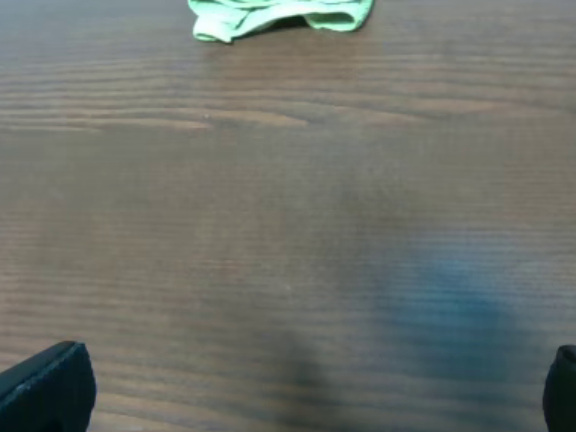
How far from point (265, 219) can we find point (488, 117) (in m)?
0.15

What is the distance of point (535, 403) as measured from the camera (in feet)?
0.64

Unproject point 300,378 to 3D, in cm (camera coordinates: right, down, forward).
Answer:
(0.6, 6.9, 21.5)

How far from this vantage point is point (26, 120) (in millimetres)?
347

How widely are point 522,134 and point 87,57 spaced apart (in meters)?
0.32

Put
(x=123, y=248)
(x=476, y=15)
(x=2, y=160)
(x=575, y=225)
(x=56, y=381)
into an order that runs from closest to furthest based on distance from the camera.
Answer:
(x=56, y=381)
(x=575, y=225)
(x=123, y=248)
(x=2, y=160)
(x=476, y=15)

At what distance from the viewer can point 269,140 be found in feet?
1.00

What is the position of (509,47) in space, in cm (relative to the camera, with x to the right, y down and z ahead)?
(15.5, -11.7, 33.1)

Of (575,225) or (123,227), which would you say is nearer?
(575,225)

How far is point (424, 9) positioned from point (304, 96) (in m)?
0.13

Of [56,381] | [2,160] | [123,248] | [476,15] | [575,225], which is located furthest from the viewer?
[476,15]

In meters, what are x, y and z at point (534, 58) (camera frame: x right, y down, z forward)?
(0.167, -0.107, 0.322)

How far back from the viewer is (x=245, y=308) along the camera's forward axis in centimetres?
23.8

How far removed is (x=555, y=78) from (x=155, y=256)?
0.886 ft

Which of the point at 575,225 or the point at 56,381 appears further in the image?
the point at 575,225

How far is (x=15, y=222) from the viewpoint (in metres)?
0.29

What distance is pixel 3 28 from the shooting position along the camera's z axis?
432mm

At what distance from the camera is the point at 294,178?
0.28 metres

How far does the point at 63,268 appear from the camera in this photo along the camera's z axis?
0.27 m

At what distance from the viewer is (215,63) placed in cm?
36.2

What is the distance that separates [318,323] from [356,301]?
21 millimetres

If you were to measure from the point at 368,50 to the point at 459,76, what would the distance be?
0.226 ft

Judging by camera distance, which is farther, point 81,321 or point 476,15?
point 476,15
